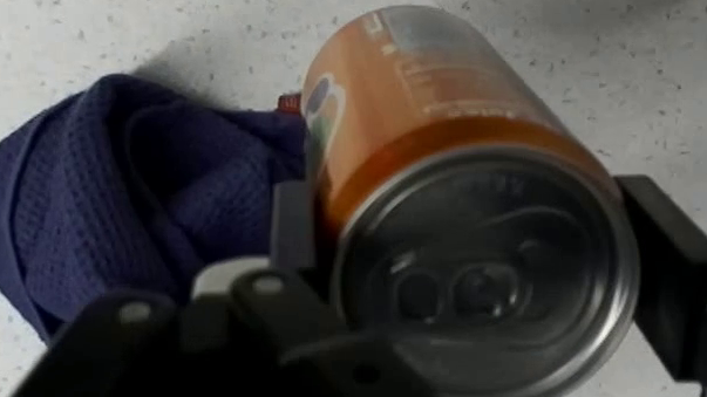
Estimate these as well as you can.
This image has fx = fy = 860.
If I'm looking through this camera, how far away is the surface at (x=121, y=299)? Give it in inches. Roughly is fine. 5
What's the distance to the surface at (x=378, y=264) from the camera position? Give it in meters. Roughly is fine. 0.14
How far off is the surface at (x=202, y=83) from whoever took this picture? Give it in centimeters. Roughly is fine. 35
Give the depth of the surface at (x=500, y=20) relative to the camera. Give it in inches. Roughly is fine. 14
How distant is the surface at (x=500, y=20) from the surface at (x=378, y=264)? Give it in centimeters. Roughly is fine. 23
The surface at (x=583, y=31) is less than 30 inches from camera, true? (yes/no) Yes
